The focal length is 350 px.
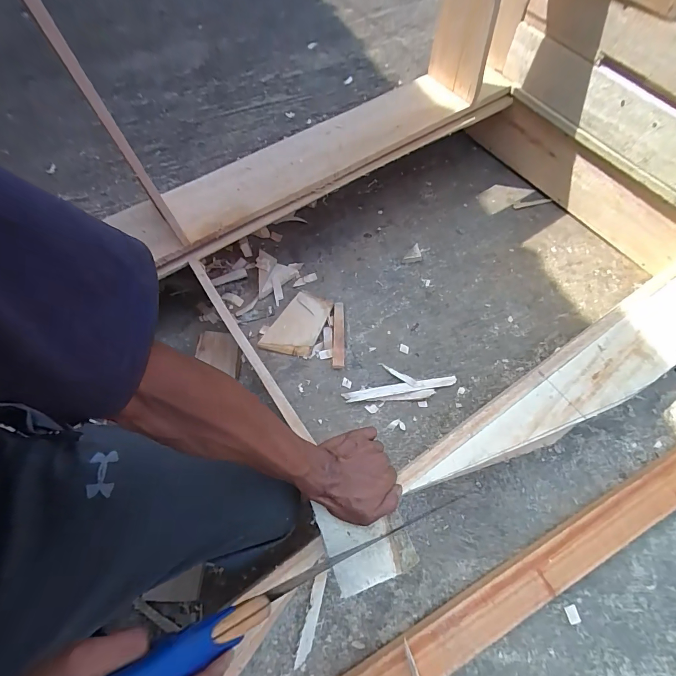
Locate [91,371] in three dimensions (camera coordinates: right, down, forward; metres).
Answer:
(-0.148, 0.020, 0.212)

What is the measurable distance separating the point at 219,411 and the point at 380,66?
4.156 feet

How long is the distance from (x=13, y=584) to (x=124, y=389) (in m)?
0.301

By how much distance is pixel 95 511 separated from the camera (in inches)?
15.21

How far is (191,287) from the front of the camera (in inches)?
30.35

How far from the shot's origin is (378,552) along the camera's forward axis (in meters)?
0.424

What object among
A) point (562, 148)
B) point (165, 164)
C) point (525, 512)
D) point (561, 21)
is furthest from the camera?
point (165, 164)

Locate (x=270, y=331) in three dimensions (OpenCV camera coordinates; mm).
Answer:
(-143, -15, 744)

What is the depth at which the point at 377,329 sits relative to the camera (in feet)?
2.464

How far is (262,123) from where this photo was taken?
98.8cm

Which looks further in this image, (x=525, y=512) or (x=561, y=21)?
(x=561, y=21)

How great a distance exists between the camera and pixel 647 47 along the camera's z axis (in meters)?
0.603

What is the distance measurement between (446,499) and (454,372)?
23.6 cm

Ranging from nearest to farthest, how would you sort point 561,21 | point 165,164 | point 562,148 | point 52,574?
point 52,574 < point 561,21 < point 562,148 < point 165,164

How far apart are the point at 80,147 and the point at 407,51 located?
1061 mm

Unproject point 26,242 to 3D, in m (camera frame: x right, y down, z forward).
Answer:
(-0.163, -0.050, 0.185)

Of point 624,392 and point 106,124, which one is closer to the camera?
point 106,124

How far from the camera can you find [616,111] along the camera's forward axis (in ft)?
2.234

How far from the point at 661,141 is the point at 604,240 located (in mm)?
233

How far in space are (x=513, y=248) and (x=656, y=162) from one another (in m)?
0.280

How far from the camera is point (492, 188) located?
0.927 metres

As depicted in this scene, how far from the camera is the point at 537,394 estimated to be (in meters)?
0.533

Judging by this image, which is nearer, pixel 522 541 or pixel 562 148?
pixel 522 541
